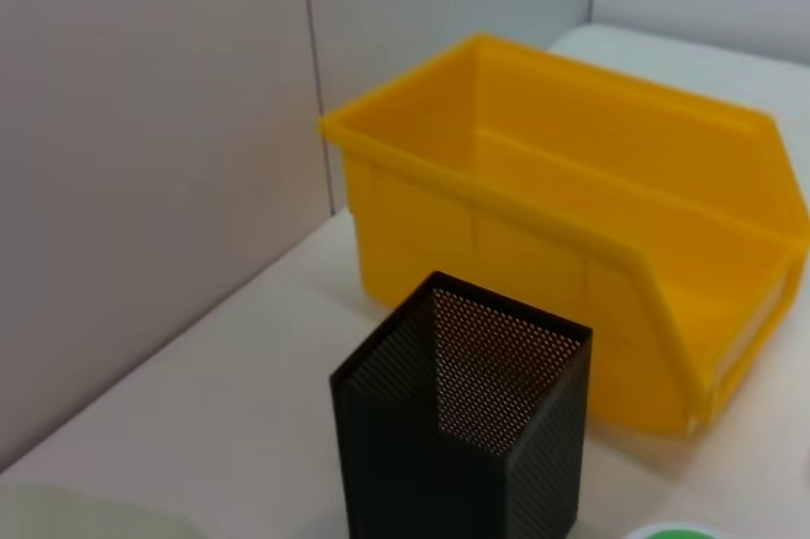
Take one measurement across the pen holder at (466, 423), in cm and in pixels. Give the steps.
Physical size: about 9.8 cm
Edge pixels: (334, 405), (586, 405)
Size in the image = 586 - 334 = 252 px
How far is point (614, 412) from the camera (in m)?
0.430
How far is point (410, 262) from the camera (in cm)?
47.2
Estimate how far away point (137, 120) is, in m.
0.432
